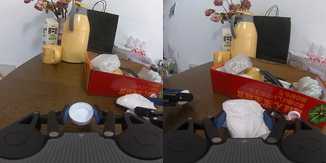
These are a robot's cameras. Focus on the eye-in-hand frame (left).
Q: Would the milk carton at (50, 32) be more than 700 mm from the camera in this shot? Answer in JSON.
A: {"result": false}
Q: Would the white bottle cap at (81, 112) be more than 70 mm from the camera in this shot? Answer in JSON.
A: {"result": true}
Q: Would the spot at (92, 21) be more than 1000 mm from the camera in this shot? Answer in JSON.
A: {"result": false}
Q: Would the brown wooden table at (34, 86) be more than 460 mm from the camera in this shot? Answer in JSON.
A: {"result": false}
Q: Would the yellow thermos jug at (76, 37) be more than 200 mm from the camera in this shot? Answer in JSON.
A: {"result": true}
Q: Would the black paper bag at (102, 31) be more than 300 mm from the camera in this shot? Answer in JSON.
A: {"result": true}
